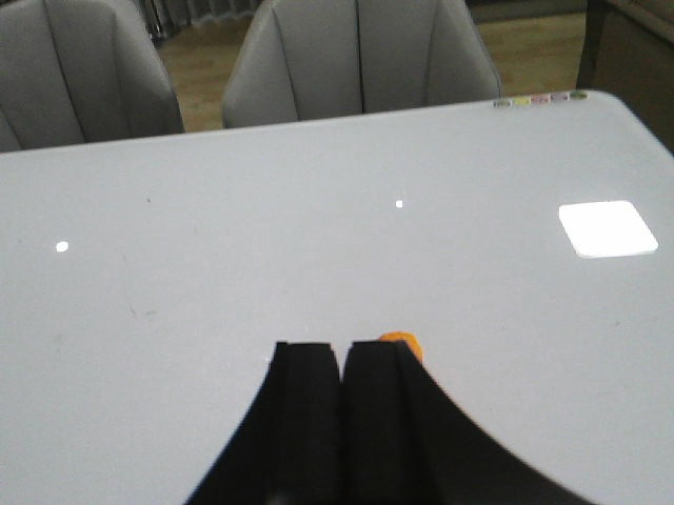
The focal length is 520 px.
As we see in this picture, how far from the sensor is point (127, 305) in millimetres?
555

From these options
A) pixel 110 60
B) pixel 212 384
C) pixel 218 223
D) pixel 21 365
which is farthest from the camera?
pixel 110 60

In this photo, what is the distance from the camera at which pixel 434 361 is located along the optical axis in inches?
17.93

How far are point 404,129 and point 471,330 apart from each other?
38.8 cm

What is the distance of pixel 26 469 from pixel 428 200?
0.482 metres

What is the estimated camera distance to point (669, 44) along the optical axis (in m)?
1.247

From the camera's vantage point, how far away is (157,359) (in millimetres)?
494

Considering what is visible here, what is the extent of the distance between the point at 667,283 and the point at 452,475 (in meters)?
0.520

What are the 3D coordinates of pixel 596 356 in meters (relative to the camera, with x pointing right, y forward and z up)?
(0.222, 0.442, -0.098)

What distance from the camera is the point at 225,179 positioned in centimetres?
72.4

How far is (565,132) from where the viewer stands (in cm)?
71.6

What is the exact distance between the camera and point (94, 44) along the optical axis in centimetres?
104.6

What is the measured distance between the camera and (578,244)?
0.545 metres

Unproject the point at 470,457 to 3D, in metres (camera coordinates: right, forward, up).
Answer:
(0.019, 0.072, -0.030)

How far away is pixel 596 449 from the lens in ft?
1.255

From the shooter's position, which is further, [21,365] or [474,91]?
[474,91]

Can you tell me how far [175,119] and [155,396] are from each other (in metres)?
0.690

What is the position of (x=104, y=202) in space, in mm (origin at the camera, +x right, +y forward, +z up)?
(-314, 715, 52)

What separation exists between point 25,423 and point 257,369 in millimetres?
204

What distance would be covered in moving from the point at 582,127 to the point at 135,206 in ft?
2.026

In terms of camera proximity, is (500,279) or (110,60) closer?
(500,279)

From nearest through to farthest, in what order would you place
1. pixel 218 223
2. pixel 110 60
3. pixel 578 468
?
pixel 578 468
pixel 218 223
pixel 110 60

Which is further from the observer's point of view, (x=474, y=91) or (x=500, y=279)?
(x=474, y=91)
